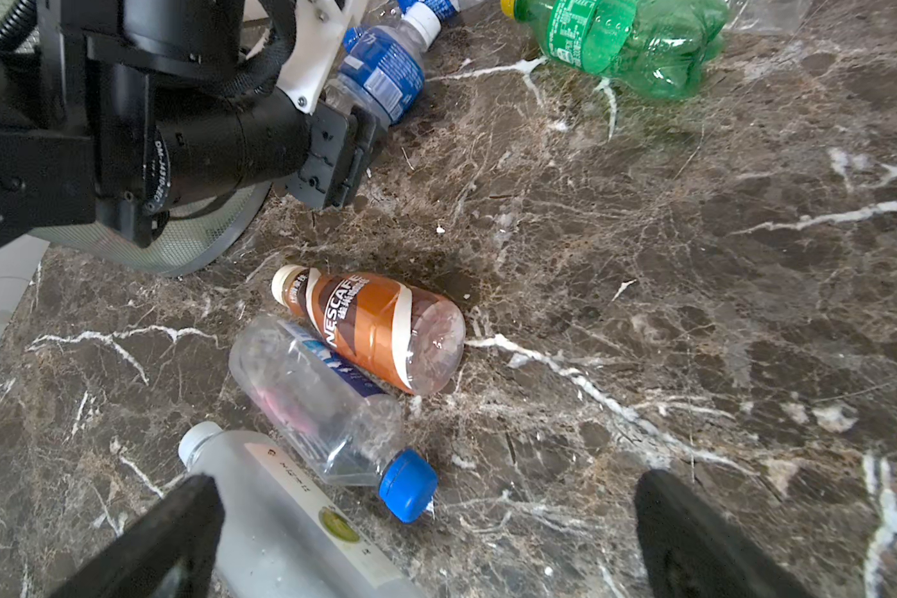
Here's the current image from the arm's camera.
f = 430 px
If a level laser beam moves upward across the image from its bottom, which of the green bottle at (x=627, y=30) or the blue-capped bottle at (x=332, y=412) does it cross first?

The blue-capped bottle

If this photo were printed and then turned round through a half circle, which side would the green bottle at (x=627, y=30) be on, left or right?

Left

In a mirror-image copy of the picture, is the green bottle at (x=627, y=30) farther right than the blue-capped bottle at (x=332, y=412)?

No

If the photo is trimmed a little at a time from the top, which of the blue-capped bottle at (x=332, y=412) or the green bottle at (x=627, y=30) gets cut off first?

The green bottle

